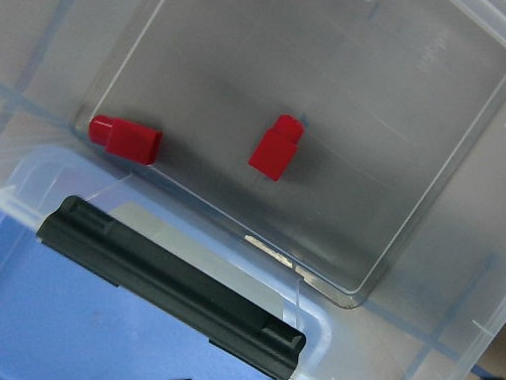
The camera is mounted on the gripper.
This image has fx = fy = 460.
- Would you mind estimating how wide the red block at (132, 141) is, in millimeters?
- About 31 millimeters
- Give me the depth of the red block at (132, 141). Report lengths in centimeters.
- About 40.5 centimeters
